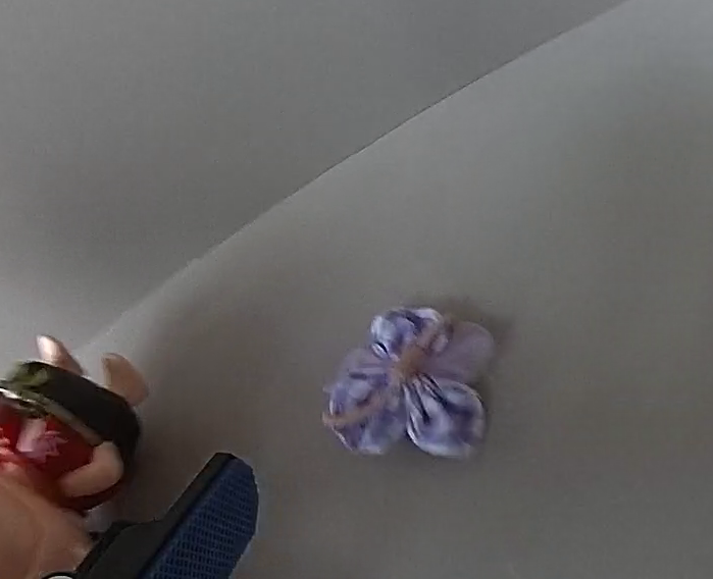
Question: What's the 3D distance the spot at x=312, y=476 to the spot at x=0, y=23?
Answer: approximately 14.1 cm

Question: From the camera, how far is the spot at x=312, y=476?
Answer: approximately 15.0 cm

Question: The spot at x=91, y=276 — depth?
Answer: approximately 19.3 cm

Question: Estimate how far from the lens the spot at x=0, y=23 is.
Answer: approximately 13.4 cm

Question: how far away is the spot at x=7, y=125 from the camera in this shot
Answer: approximately 15.1 cm

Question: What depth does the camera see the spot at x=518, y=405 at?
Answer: approximately 14.2 cm

